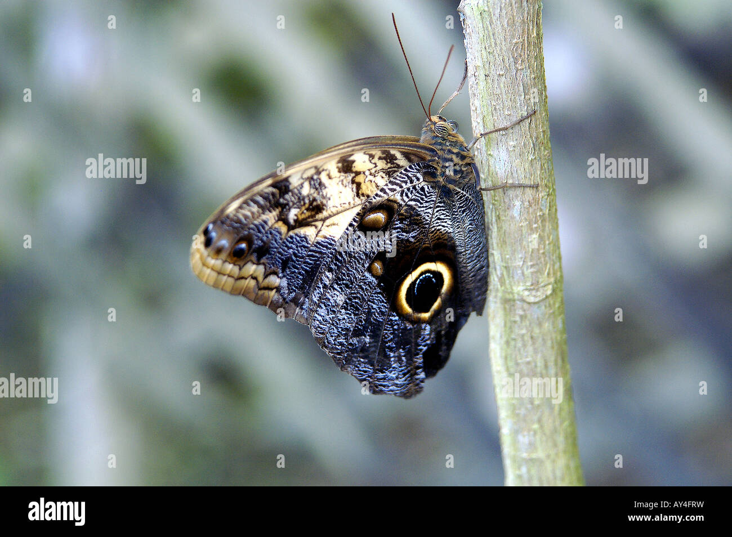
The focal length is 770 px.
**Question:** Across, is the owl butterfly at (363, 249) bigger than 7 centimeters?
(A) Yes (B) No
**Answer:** A

